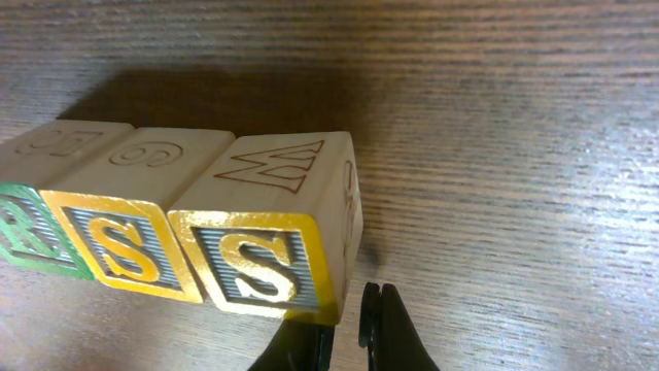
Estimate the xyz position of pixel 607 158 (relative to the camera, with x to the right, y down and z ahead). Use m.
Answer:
(0.057, -0.005, 0.067)

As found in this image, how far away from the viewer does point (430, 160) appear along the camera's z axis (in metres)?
0.076

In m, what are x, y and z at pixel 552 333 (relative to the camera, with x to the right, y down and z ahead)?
(0.067, 0.044, 0.098)

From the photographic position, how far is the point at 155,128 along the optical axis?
0.088 m

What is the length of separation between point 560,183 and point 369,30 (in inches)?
2.07

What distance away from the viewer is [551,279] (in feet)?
0.287

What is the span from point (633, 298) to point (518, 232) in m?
0.036

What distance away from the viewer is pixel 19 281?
17.0cm

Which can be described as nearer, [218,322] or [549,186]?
[549,186]

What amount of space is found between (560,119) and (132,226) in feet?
0.287

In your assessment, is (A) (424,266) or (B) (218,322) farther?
(B) (218,322)

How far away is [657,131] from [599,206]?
0.060ft

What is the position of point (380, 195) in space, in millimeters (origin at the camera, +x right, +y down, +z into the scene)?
(14, 3, 86)

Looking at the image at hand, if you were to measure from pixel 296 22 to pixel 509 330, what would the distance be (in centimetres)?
10.5

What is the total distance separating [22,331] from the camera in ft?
0.694

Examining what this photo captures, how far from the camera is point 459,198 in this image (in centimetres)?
8.0

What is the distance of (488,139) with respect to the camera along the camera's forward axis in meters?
0.071

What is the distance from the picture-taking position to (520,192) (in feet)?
0.248

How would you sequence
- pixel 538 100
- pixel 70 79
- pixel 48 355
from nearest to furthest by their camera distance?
pixel 538 100, pixel 70 79, pixel 48 355

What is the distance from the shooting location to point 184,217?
0.200 feet

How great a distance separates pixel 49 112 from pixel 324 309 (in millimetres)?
98

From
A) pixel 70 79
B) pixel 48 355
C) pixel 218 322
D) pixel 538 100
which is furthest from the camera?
pixel 48 355
